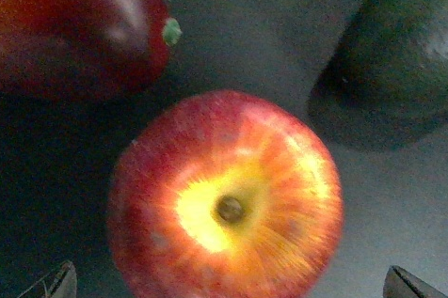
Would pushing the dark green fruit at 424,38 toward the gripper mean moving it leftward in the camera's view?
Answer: yes
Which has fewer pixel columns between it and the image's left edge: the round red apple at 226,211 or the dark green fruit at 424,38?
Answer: the round red apple
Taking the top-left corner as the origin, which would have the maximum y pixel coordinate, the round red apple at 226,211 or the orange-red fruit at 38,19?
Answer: the round red apple
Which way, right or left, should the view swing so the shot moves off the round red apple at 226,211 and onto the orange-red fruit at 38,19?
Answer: left
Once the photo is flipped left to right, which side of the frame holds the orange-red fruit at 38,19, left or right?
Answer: right
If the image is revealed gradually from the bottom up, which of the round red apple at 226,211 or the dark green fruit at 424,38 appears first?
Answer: the round red apple
